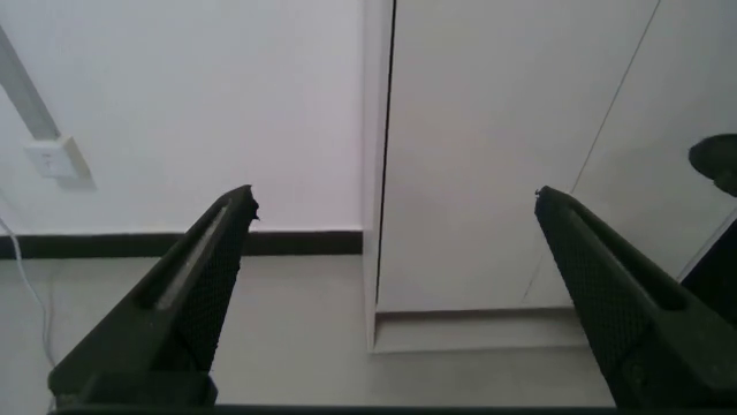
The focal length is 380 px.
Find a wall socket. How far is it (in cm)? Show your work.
Pixel: (54, 155)
Edges: (54, 139), (59, 177)
Apparent size = √((59 - 54)² + (177 - 139)²) = 38 px
Real size ≈ 6.1 cm
Distance from the camera = focal length × real size / apparent size = 380 × 6.1 / 38 = 61.0 cm
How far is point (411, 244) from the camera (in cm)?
44.2
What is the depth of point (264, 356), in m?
0.59
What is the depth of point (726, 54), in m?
0.32
